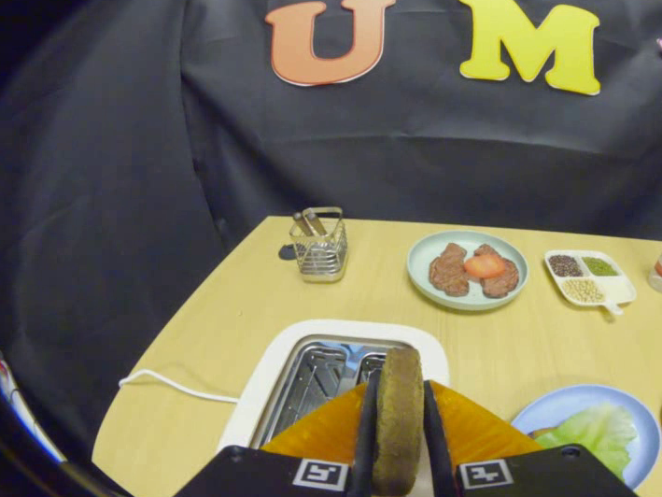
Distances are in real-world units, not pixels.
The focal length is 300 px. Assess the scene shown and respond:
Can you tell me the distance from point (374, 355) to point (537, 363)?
0.26m

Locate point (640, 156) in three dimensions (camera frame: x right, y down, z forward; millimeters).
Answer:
(773, -300, 425)

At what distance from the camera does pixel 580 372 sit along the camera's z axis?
0.793 ft

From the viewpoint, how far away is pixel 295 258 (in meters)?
0.56

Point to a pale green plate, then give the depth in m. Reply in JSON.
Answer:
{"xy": [422, 271], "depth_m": 0.465}

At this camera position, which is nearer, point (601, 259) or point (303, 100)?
point (601, 259)

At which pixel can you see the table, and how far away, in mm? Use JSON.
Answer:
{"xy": [531, 341], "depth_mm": 310}

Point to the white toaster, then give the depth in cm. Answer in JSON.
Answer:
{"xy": [271, 378], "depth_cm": 15.7}

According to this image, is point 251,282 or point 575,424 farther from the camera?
point 251,282

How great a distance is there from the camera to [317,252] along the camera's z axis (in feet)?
1.50

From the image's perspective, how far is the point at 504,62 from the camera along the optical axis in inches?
18.42

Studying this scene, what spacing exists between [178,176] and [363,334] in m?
0.69

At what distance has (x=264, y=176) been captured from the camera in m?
0.76

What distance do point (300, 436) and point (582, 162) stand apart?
819 mm

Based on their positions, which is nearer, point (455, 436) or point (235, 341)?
point (455, 436)

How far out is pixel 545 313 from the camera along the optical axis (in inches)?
13.55

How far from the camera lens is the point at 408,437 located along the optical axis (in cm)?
8.0

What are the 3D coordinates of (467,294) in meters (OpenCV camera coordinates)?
(0.199, 0.079, 0.407)

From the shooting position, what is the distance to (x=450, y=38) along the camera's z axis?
476 mm

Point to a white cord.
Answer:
(176,386)

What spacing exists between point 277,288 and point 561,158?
0.71 m

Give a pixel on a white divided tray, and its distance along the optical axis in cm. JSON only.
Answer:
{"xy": [620, 286], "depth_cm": 32.9}

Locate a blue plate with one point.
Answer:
(642, 444)
